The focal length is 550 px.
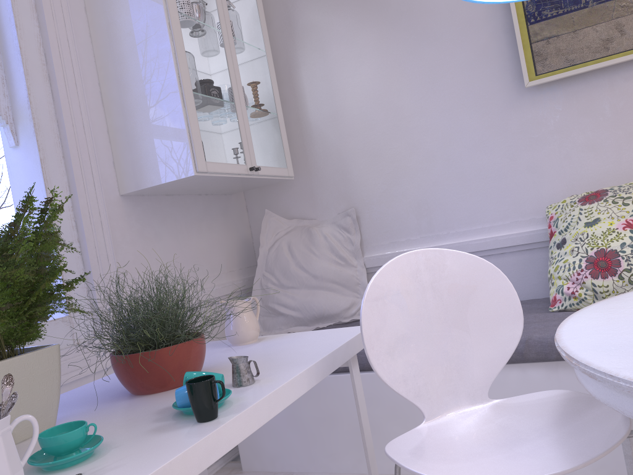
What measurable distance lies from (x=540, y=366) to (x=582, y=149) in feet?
3.48

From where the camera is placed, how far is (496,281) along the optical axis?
1388 millimetres

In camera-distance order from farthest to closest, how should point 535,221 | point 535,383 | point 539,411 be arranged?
point 535,221, point 535,383, point 539,411

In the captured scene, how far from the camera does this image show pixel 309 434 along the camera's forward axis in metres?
2.18

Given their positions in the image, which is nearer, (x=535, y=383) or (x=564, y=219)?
(x=535, y=383)

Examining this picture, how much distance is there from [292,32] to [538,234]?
161 cm

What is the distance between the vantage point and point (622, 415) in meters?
1.12

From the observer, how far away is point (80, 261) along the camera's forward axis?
2.05 meters

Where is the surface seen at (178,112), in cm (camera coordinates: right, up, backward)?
(-52, 47, -208)

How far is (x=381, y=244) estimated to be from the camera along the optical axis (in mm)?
2769

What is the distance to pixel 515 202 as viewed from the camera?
2.49 metres

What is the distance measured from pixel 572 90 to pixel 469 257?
1381 mm

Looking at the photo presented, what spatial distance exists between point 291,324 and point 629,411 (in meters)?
1.92

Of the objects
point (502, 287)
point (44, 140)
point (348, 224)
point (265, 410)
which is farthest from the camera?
point (348, 224)

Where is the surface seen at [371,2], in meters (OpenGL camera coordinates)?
(0.27, 1.16, -2.70)

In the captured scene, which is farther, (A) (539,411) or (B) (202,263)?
(B) (202,263)

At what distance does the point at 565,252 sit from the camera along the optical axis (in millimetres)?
2079

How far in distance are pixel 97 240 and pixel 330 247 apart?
3.74 ft

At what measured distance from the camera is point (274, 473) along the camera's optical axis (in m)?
2.25

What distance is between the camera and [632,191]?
2.07 metres

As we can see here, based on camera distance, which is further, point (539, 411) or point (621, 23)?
point (621, 23)

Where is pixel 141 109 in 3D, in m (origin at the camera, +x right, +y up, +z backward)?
(-0.69, 0.50, -2.16)

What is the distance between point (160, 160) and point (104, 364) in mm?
794
